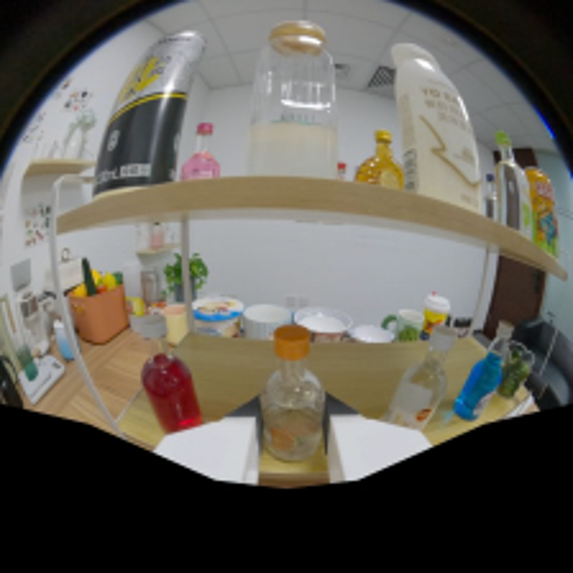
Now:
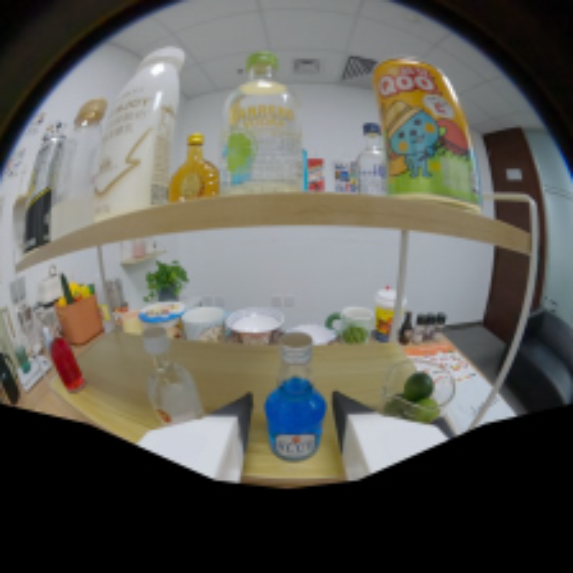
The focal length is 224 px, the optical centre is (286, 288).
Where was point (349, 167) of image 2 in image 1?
hidden
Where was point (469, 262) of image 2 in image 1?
[474, 272]
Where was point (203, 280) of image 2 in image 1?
[216, 275]
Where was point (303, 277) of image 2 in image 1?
[318, 278]
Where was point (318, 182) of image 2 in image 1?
hidden
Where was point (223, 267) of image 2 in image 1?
[238, 264]
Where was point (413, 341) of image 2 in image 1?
hidden
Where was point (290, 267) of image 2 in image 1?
[306, 267]
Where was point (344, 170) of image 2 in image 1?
hidden
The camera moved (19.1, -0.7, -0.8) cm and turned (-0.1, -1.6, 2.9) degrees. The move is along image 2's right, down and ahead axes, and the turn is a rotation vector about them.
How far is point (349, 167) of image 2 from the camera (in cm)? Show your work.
Same point in image 1: hidden, so can't triangulate
Depth ≈ 168.8 cm
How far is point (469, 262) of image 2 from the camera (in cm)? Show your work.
Same point in image 1: (474, 272)
Lens distortion: too large to triangulate
Depth ≈ 184.9 cm
